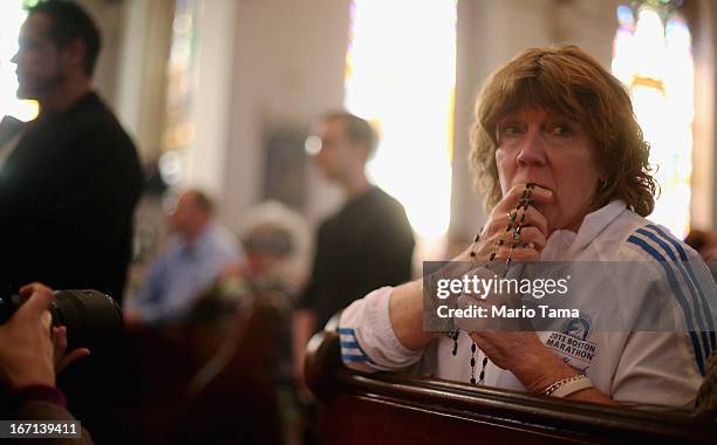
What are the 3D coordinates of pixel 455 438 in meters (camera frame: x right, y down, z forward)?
(0.15, 0.33, 1.16)

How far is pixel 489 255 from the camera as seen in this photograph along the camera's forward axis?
1.24 metres

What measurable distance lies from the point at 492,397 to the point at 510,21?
142 cm

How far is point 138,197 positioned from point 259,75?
5.70m

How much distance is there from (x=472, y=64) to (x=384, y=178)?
2.43 metres

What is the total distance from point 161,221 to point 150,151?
1.29 m

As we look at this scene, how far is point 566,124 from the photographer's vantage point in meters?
1.27

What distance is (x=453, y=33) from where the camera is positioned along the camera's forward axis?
18.4ft

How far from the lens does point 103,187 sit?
208cm

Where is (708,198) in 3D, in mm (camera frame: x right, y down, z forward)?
(862, -59, 1890)

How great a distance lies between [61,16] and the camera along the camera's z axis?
2.10 meters

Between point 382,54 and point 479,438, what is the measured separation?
271 inches

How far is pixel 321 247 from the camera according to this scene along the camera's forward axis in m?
3.18

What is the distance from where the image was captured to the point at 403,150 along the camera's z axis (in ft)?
22.2

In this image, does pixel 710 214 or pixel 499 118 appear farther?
pixel 710 214

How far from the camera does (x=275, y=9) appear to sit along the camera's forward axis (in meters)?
7.87

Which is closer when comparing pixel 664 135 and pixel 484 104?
pixel 484 104

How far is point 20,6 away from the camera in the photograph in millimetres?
2125

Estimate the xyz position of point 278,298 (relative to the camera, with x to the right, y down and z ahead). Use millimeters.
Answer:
(-368, 347, 3521)

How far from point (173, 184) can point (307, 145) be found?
141cm

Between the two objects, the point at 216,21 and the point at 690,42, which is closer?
the point at 690,42

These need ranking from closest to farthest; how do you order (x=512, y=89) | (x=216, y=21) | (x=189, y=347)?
1. (x=512, y=89)
2. (x=189, y=347)
3. (x=216, y=21)

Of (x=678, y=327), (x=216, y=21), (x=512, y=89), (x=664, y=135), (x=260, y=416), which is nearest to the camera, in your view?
(x=678, y=327)
